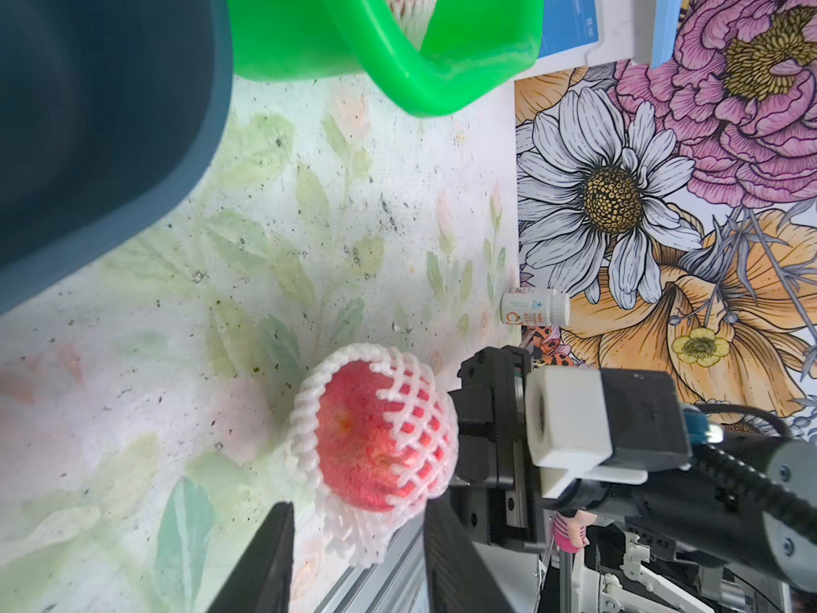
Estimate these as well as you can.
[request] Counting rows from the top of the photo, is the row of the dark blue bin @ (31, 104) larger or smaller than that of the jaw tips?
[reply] Smaller.
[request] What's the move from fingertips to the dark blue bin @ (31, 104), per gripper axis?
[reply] Left by 3.8 inches, then up by 3.5 inches, then forward by 2.4 inches.
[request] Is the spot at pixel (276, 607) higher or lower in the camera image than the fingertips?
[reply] Lower.
